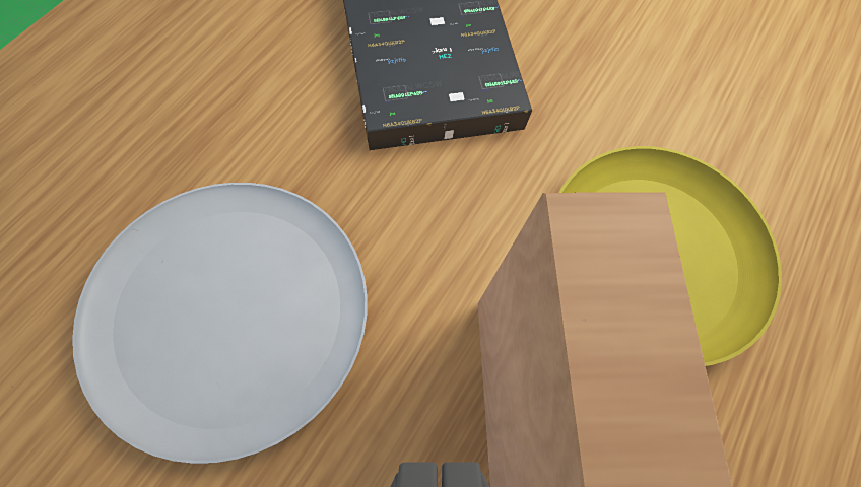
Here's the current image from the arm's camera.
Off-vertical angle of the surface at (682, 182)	56°
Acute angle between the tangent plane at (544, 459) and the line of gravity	0°
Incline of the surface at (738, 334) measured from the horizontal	44°
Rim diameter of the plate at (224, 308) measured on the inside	17 cm
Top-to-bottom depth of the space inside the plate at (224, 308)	1 cm
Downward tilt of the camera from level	69°
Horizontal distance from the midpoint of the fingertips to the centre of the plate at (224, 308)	14 cm
